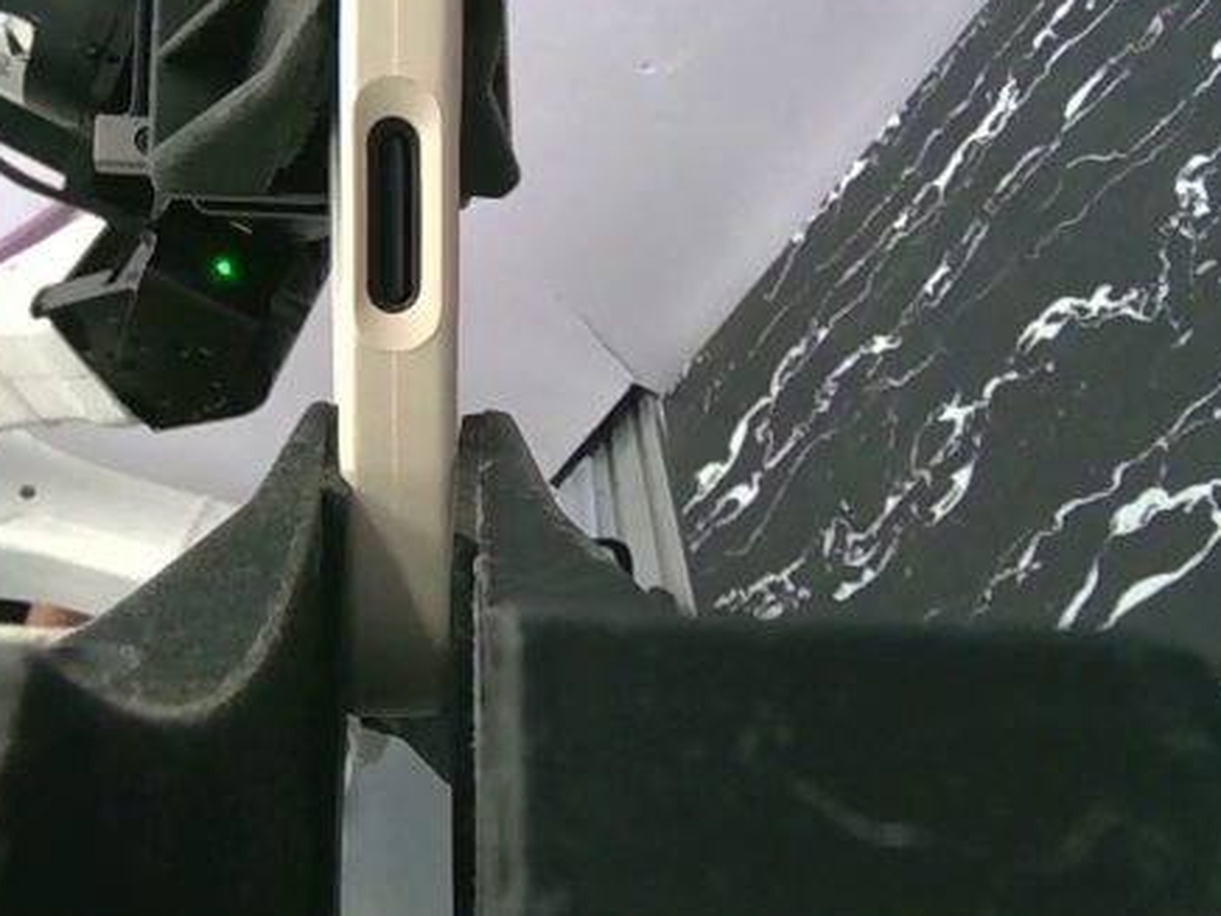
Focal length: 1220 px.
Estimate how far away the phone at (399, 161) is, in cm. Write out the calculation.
Actual span: about 1.1 cm
Edge pixels: (338, 160), (458, 162)
Span in the image = sqrt((458 - 338)^2 + (162 - 160)^2) = 120 px
Depth = focal length * actual span / span in the image = 1220 * 1.1 / 120 = 11.2 cm
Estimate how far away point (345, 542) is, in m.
0.10
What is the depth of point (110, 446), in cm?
79.6
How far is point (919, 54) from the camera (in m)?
0.69
